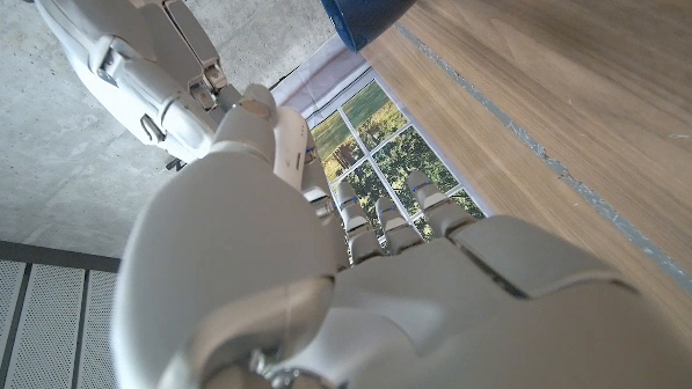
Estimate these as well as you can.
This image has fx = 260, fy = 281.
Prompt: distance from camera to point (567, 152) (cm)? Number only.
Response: 23.7

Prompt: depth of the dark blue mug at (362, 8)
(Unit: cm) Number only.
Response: 24.7

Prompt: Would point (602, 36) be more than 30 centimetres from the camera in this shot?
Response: no

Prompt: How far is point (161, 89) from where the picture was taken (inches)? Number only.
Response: 4.8

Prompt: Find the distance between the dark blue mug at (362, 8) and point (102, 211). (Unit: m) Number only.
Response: 1.393

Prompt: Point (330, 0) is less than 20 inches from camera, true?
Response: yes

